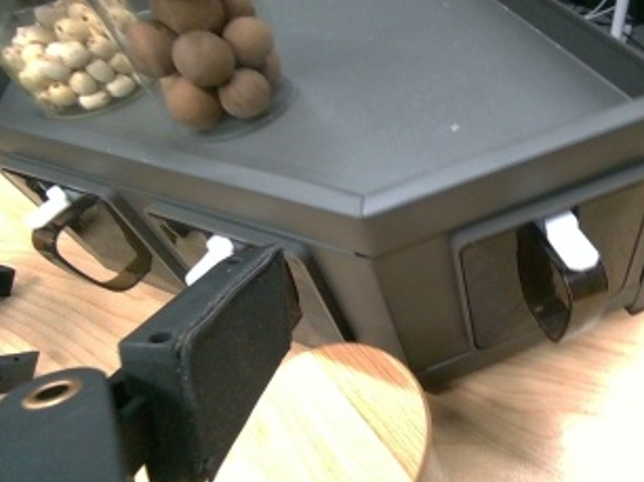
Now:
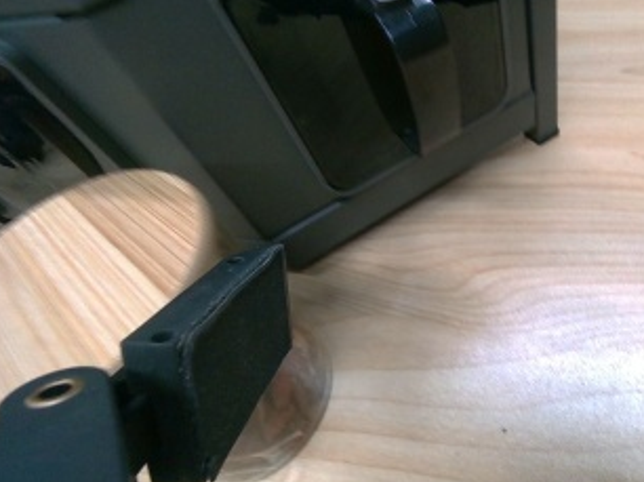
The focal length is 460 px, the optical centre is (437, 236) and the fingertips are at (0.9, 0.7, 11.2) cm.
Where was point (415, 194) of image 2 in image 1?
[528, 345]
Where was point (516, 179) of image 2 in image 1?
[609, 344]
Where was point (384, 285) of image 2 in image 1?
[491, 418]
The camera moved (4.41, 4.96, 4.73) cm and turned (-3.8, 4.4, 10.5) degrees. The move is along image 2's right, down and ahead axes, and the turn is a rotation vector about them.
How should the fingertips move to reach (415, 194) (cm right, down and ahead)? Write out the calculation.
Match in image 1: (528, 345)
Lens distortion: small
Corrected for the turn = (528, 345) rotated by (3.8, -4.4, -10.5) degrees = (506, 297)
Parallax in y = 297 - 194 = 103 px
Pixels from centre = 297 - 236 = 61 px
Depth = (focal length * move down - pixels from centre * move ahead) / parallax = (460 * 4.96 - 61 * 4.73) / 103 = (2281.6 - 288.53) / 103 = 1993.07 / 103 = 19.4 cm
Right of the camera = (x - centre x) * depth / focal length = (415 - 437) * 19.4 / 460 = -0.9 cm
Down from the camera = (y - centre y) * depth / focal length = (194 - 236) * 19.4 / 460 = -1.8 cm
From the fingertips = (right, down, depth) - fingertips = (-0.9, -1.8, 19.4) - (0.9, 0.7, 11.2) = (-1.8, -2.5, 8.2) cm
Would the fingertips close on that exact spot? no
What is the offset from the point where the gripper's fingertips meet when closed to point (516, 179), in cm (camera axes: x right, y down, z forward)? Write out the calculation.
Match in image 1: (609, 344)
Lens distortion: small
Corrected for the turn = (609, 344) rotated by (3.8, -4.4, -10.5) degrees = (582, 281)
Parallax in y = 281 - 179 = 102 px
Pixels from centre = 281 - 236 = 45 px
Depth = (focal length * move down - pixels from centre * move ahead) / parallax = (460 * 4.96 - 45 * 4.73) / 102 = (2281.6 - 212.85) / 102 = 2068.75 / 102 = 20.3 cm
Right of the camera = (x - centre x) * depth / focal length = (516 - 437) * 20.3 / 460 = 3.5 cm
Down from the camera = (y - centre y) * depth / focal length = (179 - 236) * 20.3 / 460 = -2.5 cm
From the fingertips = (right, down, depth) - fingertips = (3.5, -2.5, 20.3) - (0.9, 0.7, 11.2) = (2.6, -3.2, 9.1) cm
Would the fingertips close on that exact spot? no
